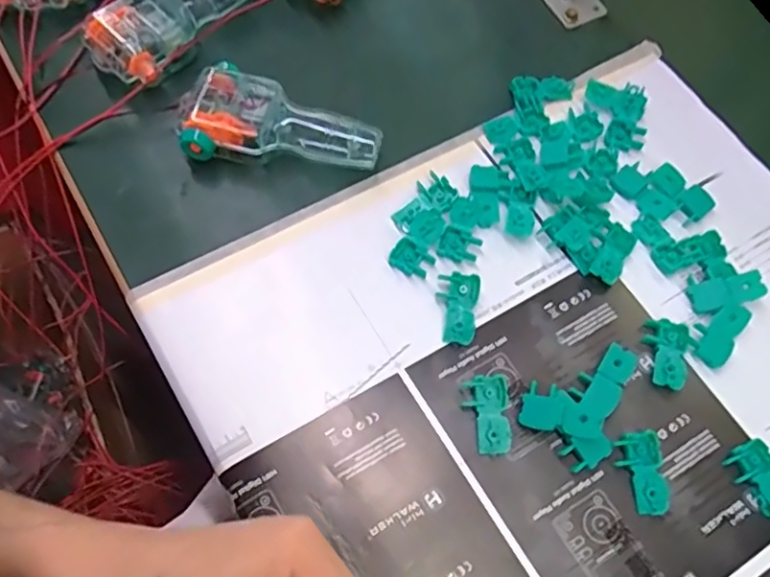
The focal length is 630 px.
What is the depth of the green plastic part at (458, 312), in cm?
36.7
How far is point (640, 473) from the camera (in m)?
0.33
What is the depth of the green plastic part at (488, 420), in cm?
34.6
